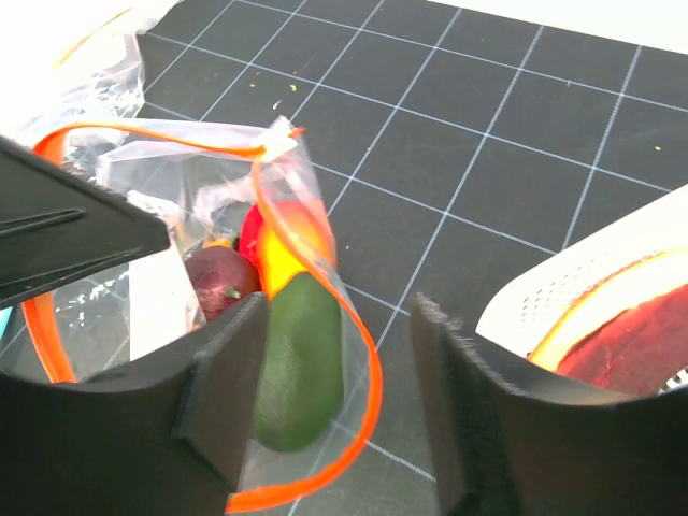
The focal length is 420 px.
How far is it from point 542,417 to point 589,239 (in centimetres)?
27.0

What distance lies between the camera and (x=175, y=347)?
93 millimetres

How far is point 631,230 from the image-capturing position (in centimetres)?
28.3

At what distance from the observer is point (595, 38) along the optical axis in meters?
0.487

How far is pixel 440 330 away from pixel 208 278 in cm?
19.5

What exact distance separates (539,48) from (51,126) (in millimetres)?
571

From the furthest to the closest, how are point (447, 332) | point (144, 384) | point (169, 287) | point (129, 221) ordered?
point (169, 287), point (129, 221), point (447, 332), point (144, 384)

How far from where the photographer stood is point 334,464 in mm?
317

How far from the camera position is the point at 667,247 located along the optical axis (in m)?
0.332

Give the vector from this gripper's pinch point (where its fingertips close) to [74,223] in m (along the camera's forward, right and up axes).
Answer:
(0.006, -0.098, 0.031)

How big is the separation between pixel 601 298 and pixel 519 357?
0.274 m

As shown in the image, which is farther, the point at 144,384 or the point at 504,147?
the point at 504,147

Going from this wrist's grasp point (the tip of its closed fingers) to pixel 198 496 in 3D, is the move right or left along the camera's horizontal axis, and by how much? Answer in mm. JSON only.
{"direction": "left", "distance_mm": 26}

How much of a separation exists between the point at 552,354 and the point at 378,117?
0.991 ft

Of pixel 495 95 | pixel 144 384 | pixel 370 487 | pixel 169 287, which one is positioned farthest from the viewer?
pixel 495 95

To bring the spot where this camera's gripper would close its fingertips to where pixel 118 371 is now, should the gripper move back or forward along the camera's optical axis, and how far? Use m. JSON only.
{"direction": "back", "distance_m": 0.071}

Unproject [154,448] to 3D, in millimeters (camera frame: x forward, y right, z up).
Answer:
(60, -28, -28)

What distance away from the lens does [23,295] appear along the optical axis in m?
0.147

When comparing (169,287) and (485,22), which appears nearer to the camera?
(169,287)

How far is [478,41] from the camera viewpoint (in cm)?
50.7

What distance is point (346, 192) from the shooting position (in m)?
0.429

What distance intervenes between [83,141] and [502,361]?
520mm

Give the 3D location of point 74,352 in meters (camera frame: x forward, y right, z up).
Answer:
(0.384, -0.250, -0.087)

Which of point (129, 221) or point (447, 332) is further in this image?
point (129, 221)

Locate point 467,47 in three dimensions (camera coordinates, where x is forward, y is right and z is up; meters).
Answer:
(0.504, 0.146, 0.253)

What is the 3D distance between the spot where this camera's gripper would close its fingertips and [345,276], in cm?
23.8

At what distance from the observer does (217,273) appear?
0.272 metres
